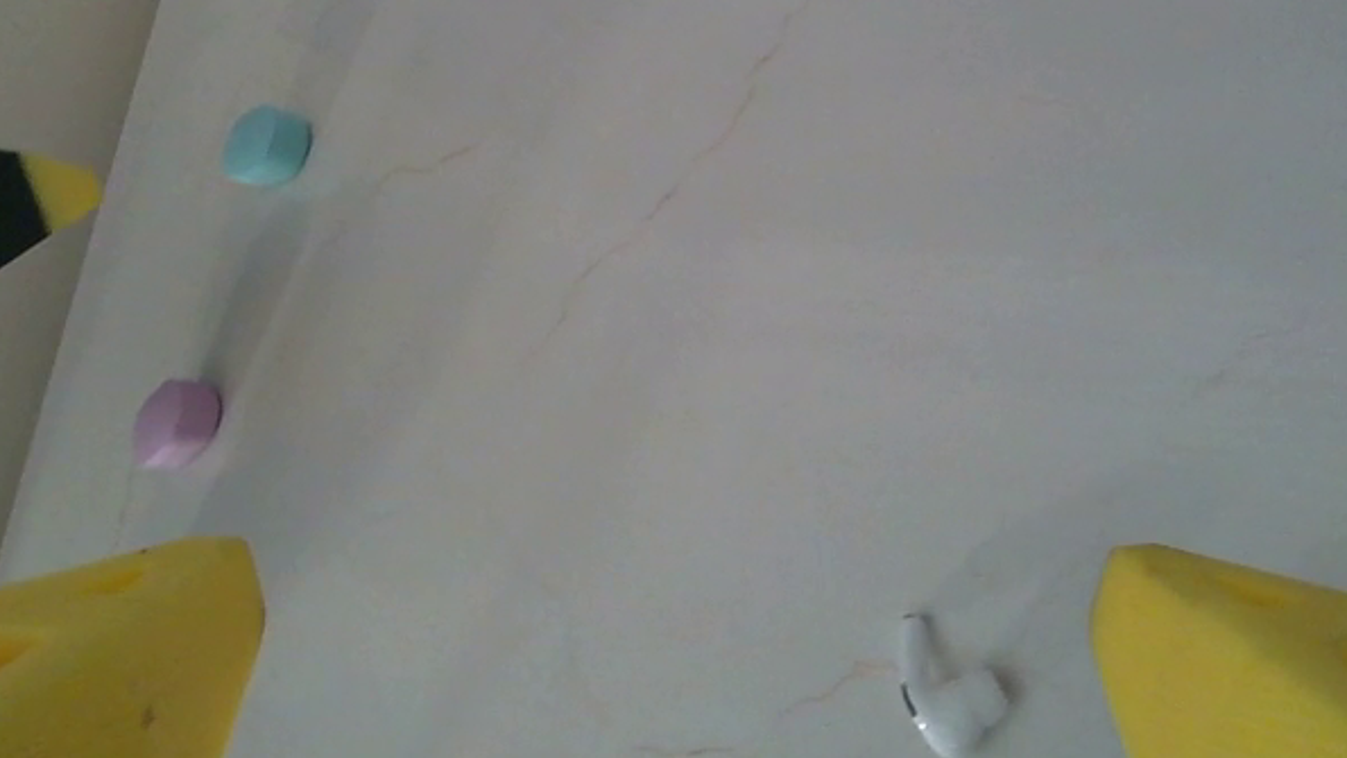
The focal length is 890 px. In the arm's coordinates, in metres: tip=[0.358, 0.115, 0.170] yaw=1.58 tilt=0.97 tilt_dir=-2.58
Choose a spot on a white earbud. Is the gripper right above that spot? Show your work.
White earbud: at (947, 693)
Going straight down, the gripper lands at: (1069, 568)
Offset right in the picture ≈ -0.030 m
Offset up in the picture ≈ -0.030 m
Picture right, in the arm's axes = (cos(yaw), sin(yaw)) = (cos(1.58), sin(1.58)) = (-0.009, 1.000)
Picture up, in the arm's axes = (-sin(yaw), cos(yaw)) = (-1.000, -0.009)
Move = offset right × picture right + offset up × picture up = -0.030 × (-0.009, 1.000) + (-0.030) × (-1.000, -0.009) = (0.030, -0.030) m
New position = tip + move = (0.358, 0.115) + (0.030, -0.030) = (0.388, 0.085) m
Length of the move = √(0.030² + (-0.030)²) = 0.042 m
Lined up (within 0.02 m)? 0.042 ≥ 0.02, so no
